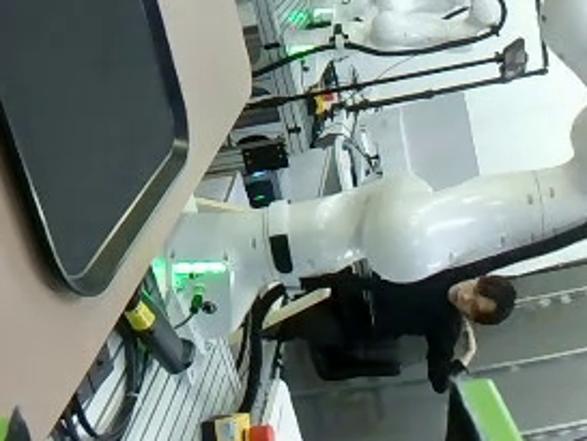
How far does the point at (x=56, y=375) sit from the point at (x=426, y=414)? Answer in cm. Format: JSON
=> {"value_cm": 378}
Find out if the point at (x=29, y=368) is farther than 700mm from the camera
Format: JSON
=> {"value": false}
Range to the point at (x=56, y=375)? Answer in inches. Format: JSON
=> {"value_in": 20}
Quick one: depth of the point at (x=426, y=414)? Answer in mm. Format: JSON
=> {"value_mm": 4051}
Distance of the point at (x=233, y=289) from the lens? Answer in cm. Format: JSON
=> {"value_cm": 111}
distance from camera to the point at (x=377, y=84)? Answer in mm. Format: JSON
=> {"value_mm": 2730}
